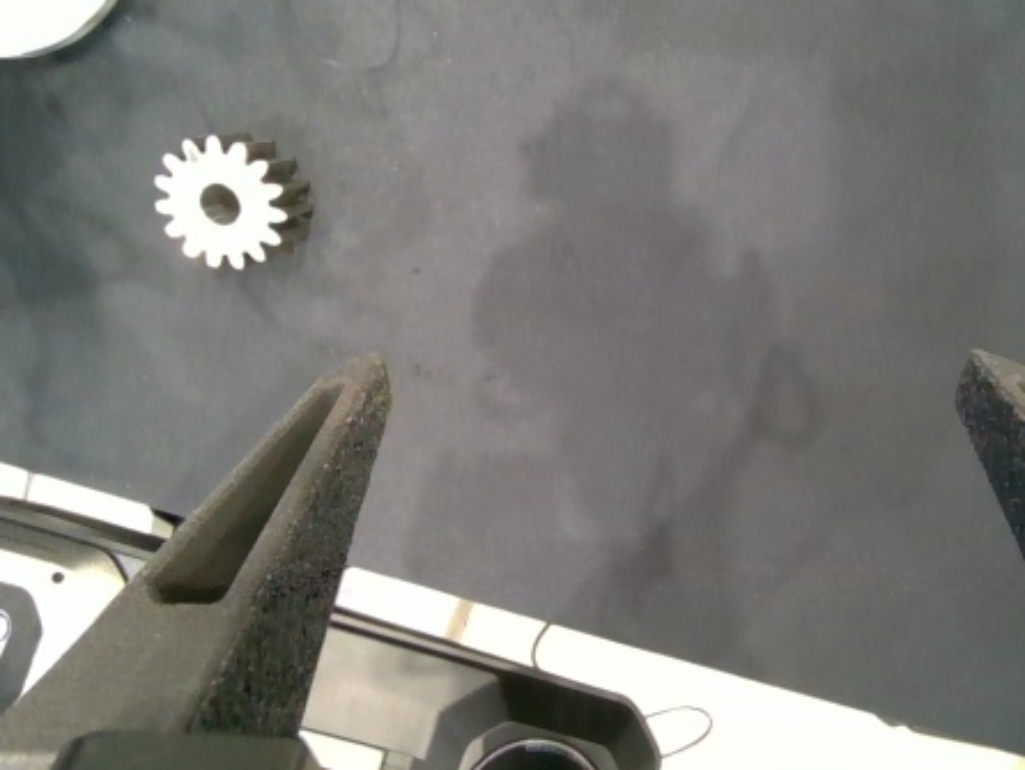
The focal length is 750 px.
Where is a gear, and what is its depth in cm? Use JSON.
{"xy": [235, 205], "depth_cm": 29.8}
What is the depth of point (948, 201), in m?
0.313
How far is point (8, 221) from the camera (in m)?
0.316
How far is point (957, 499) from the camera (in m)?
0.365
